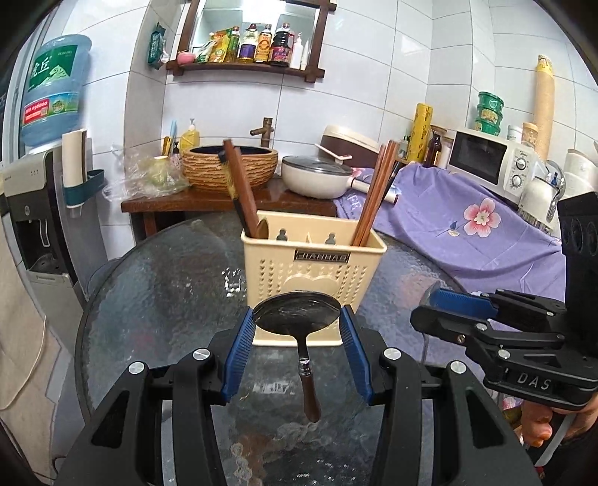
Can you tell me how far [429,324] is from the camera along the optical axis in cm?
12.2

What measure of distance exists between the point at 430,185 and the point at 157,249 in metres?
1.07

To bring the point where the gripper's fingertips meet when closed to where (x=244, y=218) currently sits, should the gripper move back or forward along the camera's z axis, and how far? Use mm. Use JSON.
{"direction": "forward", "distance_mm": 66}

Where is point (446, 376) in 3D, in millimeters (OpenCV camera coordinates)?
(54, 46, 62)

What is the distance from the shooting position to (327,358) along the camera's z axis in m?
0.28

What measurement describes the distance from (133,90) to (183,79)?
0.38m

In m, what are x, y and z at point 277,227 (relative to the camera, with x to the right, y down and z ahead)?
(-0.025, -0.029, 0.269)

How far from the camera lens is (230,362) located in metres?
0.08

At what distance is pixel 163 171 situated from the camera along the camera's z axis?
700 mm

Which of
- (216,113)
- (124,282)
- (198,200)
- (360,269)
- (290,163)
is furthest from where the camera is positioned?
(216,113)

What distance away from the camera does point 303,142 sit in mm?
1107

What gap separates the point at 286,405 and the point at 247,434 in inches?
2.21

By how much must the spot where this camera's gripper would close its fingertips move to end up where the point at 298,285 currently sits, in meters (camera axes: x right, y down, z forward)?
(0.000, 0.000, 0.100)

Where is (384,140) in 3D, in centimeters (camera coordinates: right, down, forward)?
(50.6, -66.2, 117.8)

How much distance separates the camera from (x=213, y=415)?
0.19 m

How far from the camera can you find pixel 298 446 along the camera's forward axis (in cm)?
17.2

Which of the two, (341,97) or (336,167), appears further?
(341,97)

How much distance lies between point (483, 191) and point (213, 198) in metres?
1.04

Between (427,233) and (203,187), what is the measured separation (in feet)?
2.72

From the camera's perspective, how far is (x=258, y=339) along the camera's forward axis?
0.28 m

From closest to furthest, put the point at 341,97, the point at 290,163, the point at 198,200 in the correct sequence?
1. the point at 198,200
2. the point at 290,163
3. the point at 341,97

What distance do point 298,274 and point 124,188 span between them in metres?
0.78

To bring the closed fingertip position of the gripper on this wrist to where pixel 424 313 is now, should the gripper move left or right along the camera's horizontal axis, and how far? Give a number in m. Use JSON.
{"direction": "right", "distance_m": 0.079}

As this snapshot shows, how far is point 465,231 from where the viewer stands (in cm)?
69.5

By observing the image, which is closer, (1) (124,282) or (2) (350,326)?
(2) (350,326)

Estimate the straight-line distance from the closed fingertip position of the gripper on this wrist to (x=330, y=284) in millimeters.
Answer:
108

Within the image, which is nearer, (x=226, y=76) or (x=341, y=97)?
(x=226, y=76)
